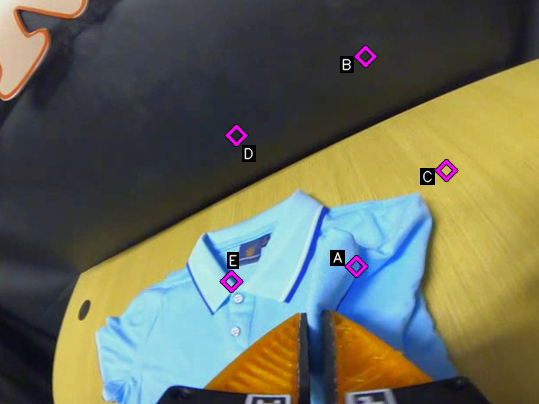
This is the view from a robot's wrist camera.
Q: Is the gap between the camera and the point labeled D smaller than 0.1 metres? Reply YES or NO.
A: NO
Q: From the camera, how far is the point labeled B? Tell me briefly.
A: That's 0.246 metres.
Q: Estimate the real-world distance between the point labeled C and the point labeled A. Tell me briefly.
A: approx 0.124 metres
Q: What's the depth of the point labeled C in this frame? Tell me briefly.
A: I'd say 0.198 metres.
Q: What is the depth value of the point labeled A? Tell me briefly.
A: That's 0.165 metres.
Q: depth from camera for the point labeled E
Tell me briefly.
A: Roughly 0.237 metres.
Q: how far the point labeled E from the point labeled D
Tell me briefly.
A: Roughly 0.176 metres in a straight line.
